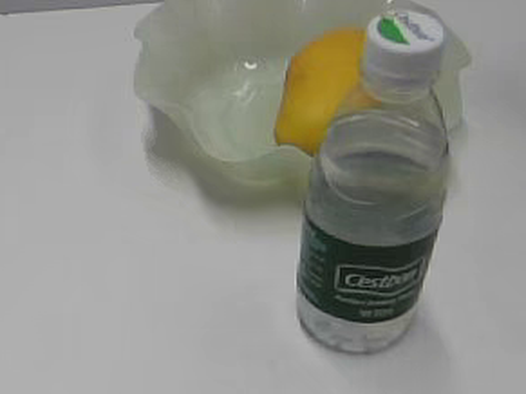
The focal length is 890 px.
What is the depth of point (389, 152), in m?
0.371
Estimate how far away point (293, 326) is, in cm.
46.5
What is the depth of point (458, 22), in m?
0.678
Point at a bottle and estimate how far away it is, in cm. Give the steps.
Position in the image: (373, 208)
Edges: (311, 168), (444, 193)
Size in pixels = √((444 - 311)² + (193 - 168)²) = 135 px
Actual size ≈ 5.9 cm
Distance from the camera = focal length · actual size / size in pixels = 890 · 5.9 / 135 = 38.9 cm
